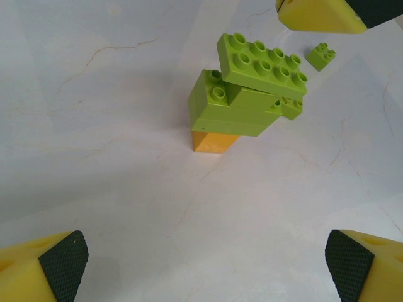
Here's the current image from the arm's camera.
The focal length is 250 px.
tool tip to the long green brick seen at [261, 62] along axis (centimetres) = 9
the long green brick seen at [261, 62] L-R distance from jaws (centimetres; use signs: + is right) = 4
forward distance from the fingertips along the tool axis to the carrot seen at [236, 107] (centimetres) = 10
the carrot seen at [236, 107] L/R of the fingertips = right
